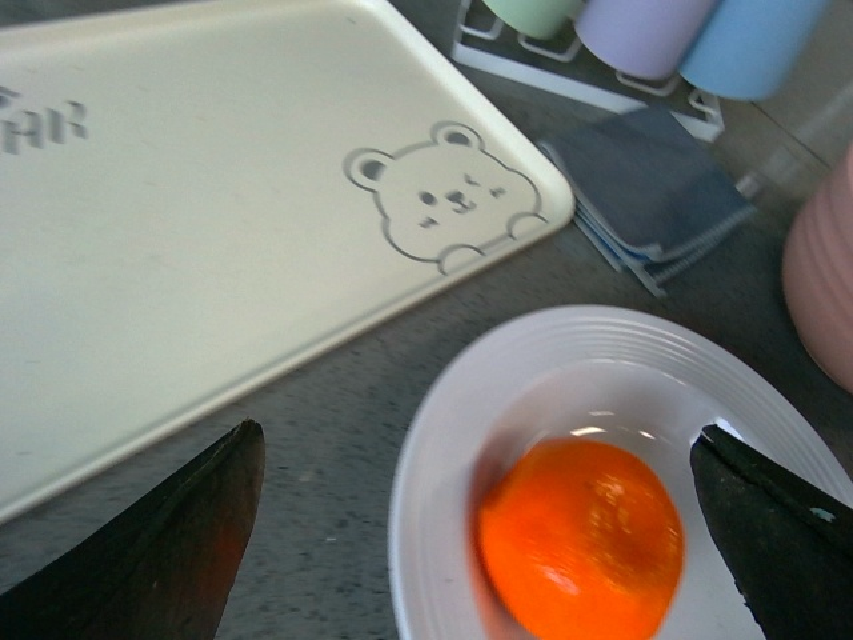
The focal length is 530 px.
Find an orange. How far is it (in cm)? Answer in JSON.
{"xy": [579, 527], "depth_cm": 17.4}
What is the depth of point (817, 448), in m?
0.246
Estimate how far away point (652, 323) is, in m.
0.263
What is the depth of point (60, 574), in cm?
6.3
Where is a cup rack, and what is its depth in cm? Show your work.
Pixel: (555, 66)
Opposite edges: (455, 24), (720, 108)
Size in pixels = √((720 − 455)² + (108 − 24)²) = 278 px
Actual size ≈ 22.5 cm
Distance from the camera = focal length × actual size ÷ size in pixels = 530 × 22.5 ÷ 278 = 42.9 cm
